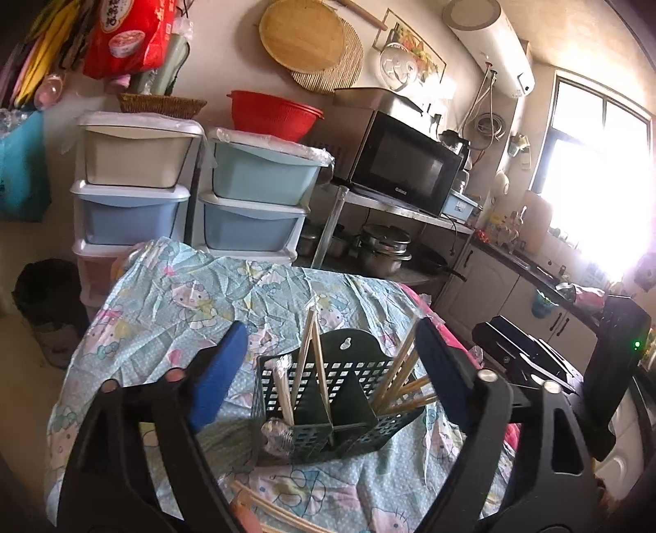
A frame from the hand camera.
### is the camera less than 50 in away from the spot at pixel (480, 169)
no

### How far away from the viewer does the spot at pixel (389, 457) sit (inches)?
10.1 in

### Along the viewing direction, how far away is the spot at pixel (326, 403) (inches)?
8.5 in

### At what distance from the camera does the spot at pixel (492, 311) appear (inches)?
53.9 in

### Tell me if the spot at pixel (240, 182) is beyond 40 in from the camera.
no

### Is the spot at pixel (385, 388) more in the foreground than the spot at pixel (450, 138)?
yes

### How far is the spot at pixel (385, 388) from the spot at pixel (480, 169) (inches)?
75.2 in

